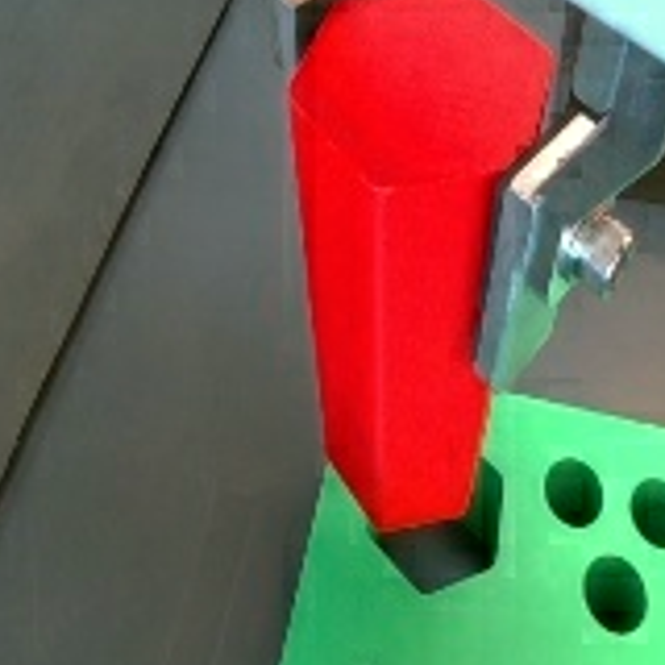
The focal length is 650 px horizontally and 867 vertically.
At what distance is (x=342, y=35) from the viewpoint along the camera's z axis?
131 mm

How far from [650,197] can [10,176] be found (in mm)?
349

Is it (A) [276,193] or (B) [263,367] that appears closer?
(B) [263,367]

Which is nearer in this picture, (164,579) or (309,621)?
(309,621)

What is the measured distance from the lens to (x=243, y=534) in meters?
0.292

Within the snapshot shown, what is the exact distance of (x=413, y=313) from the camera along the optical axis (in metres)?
0.130

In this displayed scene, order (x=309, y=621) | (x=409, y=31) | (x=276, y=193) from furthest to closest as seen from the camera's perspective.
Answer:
(x=276, y=193) → (x=309, y=621) → (x=409, y=31)

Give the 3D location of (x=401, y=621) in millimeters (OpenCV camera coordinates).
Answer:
(24, 74, 219)

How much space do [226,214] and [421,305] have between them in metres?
0.280

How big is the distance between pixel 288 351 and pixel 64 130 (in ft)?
0.526

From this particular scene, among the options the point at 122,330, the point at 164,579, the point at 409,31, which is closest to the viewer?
the point at 409,31

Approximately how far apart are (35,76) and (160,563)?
214mm

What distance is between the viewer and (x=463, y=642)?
0.213m

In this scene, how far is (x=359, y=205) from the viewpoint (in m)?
0.117

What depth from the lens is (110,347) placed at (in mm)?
351

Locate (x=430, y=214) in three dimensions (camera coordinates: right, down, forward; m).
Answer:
(0.017, -0.016, 0.115)

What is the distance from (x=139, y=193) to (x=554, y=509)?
284mm

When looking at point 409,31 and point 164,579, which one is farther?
point 164,579

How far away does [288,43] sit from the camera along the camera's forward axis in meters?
0.136

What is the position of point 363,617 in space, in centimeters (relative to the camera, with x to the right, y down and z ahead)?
(1.1, 7.4, 22.1)

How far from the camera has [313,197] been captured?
13.1cm

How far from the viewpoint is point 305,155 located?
127 millimetres

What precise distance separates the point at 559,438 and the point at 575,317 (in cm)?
10.3
